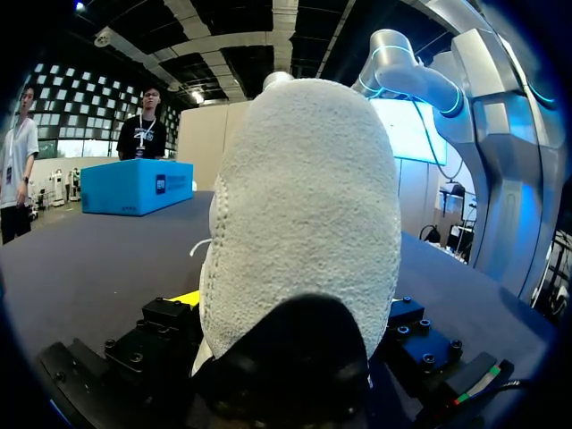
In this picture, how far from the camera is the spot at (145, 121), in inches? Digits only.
44.0
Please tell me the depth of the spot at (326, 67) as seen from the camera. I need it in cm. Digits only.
349.5
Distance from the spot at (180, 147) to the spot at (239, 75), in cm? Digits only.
357.3
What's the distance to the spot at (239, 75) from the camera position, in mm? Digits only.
4149
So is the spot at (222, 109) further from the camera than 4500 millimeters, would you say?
No
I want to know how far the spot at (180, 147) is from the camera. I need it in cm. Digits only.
230.4
